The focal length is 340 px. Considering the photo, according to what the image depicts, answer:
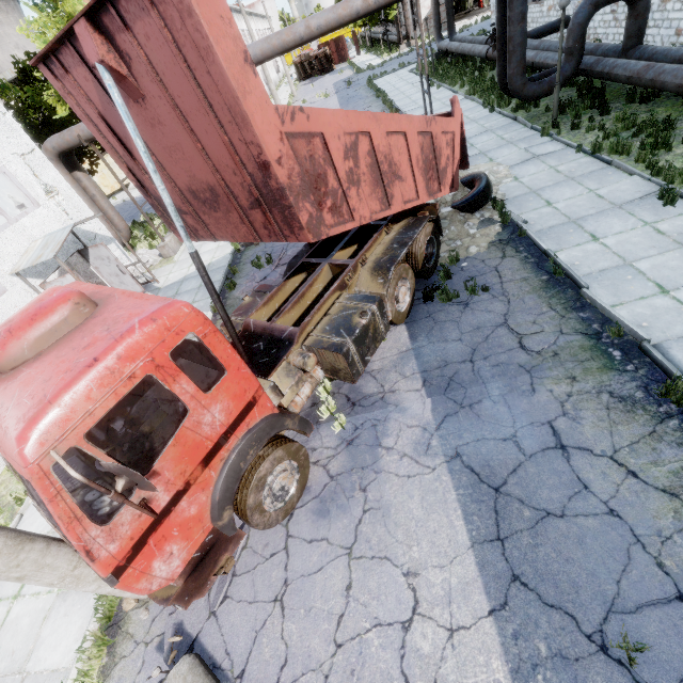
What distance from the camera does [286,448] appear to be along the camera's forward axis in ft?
16.1

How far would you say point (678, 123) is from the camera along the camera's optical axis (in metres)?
9.66

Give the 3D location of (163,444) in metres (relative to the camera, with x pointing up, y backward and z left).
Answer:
(-1.14, -3.77, 1.96)

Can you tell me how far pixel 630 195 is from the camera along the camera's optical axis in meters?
8.04

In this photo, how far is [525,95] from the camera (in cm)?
1218

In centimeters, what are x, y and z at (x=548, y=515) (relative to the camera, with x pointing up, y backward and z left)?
(-217, -425, -257)

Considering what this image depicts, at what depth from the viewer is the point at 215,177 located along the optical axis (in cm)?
430

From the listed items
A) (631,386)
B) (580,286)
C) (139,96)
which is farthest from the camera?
(580,286)

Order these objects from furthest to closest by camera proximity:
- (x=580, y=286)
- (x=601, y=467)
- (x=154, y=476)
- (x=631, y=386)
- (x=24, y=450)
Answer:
(x=580, y=286) → (x=631, y=386) → (x=601, y=467) → (x=154, y=476) → (x=24, y=450)

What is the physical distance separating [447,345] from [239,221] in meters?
4.36

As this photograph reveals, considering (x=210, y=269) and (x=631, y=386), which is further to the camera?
(x=210, y=269)

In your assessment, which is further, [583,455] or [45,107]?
[45,107]

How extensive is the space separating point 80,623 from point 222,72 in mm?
7559

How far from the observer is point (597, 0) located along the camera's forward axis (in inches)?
418

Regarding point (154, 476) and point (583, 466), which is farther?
point (583, 466)

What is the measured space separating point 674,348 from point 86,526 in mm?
7662

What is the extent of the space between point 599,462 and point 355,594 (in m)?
3.58

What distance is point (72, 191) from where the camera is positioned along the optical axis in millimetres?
12734

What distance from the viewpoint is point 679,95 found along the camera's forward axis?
35.3ft

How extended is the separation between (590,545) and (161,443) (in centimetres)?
501

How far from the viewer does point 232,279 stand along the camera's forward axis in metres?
11.9

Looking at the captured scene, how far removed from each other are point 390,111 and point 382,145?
18728 millimetres

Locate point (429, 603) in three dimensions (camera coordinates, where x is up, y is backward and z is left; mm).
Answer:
(-3087, -4023, -1037)
